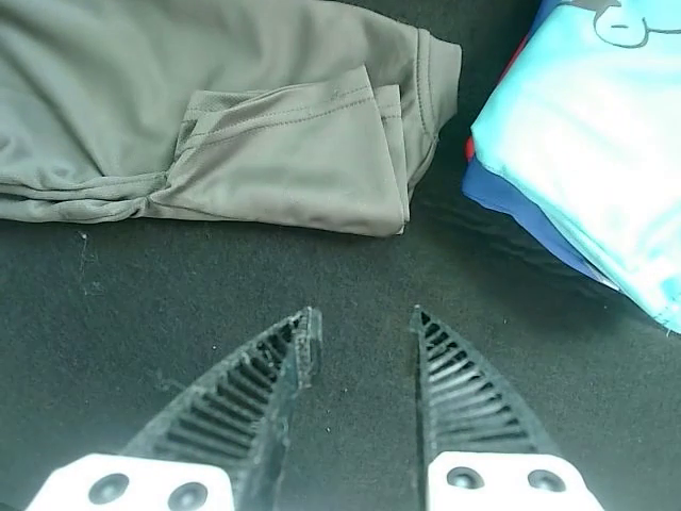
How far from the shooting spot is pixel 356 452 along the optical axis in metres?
0.30

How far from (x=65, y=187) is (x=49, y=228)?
2.5cm

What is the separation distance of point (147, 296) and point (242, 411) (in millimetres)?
211

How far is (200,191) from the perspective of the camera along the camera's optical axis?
11.12 inches

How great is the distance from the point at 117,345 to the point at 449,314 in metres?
0.20

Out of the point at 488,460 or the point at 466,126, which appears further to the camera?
the point at 466,126

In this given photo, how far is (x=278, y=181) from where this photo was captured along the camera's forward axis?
28.9cm

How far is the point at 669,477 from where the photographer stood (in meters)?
0.33

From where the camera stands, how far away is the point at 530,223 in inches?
10.09

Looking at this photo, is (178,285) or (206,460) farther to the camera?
(178,285)

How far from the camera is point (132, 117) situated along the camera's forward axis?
28.6 centimetres

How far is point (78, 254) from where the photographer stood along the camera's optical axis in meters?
0.28

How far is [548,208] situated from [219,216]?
0.18 metres

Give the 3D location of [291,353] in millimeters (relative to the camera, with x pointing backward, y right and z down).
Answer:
(-114, -11, 25)

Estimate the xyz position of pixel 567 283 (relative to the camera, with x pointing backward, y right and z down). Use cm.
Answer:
(-31.8, 15.2, 2.2)

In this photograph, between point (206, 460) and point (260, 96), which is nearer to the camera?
point (206, 460)

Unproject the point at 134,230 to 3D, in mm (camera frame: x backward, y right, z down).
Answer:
(-282, -117, -11)

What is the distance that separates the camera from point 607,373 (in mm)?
324

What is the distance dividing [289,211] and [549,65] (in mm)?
156

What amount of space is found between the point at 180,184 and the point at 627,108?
236 mm

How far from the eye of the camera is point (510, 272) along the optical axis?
12.32 inches
